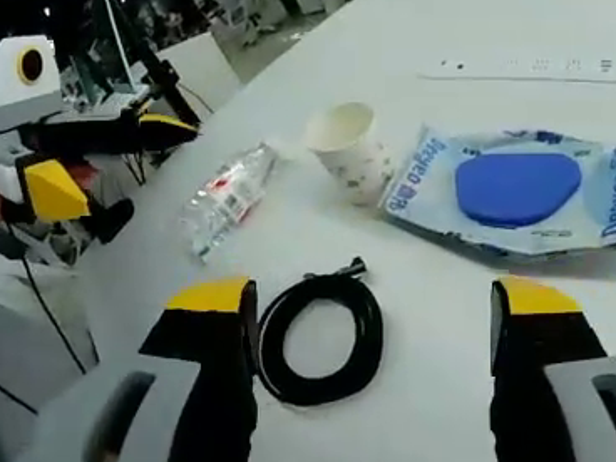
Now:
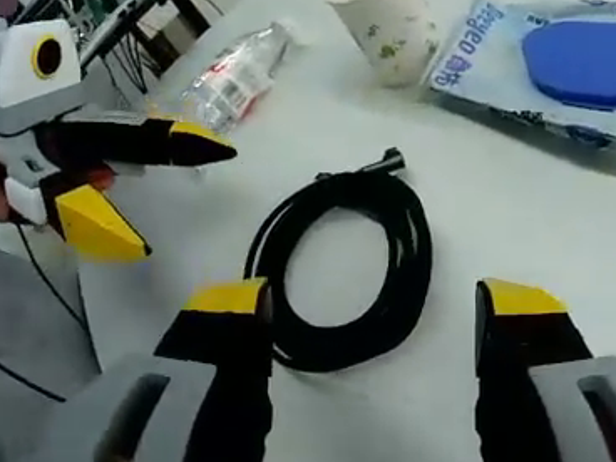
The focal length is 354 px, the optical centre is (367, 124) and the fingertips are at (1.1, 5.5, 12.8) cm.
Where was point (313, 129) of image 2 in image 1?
[299, 237]
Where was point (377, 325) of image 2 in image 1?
[347, 375]
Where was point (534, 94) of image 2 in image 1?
[460, 217]
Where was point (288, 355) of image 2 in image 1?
[277, 389]
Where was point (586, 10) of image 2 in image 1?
[510, 141]
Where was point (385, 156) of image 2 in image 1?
[353, 263]
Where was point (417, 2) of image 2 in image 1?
[374, 148]
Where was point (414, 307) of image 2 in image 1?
[373, 366]
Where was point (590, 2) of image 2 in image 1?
[513, 133]
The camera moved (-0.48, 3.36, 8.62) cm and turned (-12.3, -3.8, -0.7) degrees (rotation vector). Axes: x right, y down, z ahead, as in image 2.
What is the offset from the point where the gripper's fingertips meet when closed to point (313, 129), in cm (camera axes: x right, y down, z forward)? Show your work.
Same point in image 1: (299, 237)
Lens distortion: too large to triangulate
Estimated depth: about 26.8 cm
Right of the camera = (x - centre x) * depth / focal length = (313 - 367) * 26.8 / 354 = -4.1 cm
Down from the camera = (y - centre y) * depth / focal length = (129 - 124) * 26.8 / 354 = 0.4 cm
From the fingertips = (right, down, depth) - fingertips = (-4.1, 0.4, 26.8) - (1.1, 5.5, 12.8) = (-5.2, -5.1, 14.0) cm
Between the fingers? no
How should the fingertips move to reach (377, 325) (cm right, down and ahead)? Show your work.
Same point in image 1: (347, 375)
Lens distortion: too large to triangulate
Estimated depth: about 14.0 cm
Right of the camera: about 0.5 cm
Down from the camera: about 9.0 cm
From the fingertips = (right, down, depth) - fingertips = (0.5, 9.0, 14.0) - (1.1, 5.5, 12.8) = (-0.6, 3.5, 1.2) cm
Between the fingers? no
